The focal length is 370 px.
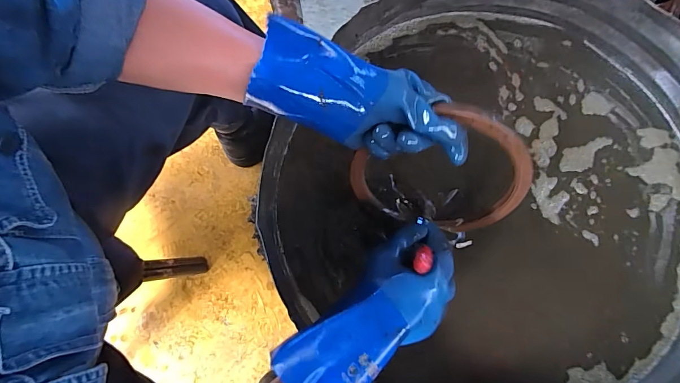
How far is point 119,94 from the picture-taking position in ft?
1.226

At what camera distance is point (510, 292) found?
0.498 meters

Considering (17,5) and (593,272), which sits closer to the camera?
(17,5)

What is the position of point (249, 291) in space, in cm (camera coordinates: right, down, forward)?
(-18.5, 20.6, 76.8)

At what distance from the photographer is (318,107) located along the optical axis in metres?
0.341

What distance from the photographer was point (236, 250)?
0.785 meters

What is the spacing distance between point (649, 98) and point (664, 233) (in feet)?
0.629

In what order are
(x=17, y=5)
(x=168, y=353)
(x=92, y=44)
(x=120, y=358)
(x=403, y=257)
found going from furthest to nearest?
(x=168, y=353) → (x=120, y=358) → (x=403, y=257) → (x=92, y=44) → (x=17, y=5)

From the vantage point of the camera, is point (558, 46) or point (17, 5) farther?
point (558, 46)

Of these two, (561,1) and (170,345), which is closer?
(561,1)

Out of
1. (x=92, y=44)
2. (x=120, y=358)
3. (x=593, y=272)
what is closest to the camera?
(x=92, y=44)

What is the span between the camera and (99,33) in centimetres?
28.5

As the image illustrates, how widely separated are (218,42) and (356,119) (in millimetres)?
138

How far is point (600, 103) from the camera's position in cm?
52.8

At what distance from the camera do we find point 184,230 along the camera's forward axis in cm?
80.1

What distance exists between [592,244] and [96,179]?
2.044 ft

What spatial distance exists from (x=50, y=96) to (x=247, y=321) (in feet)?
1.793

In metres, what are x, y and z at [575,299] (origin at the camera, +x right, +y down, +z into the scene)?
(0.308, 0.141, 0.488)

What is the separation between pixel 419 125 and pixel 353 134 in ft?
0.212

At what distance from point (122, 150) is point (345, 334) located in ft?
1.017

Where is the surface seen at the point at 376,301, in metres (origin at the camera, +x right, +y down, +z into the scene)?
(0.033, 0.100, 0.339)

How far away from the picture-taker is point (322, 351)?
1.031 ft

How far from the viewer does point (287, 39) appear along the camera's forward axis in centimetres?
31.3
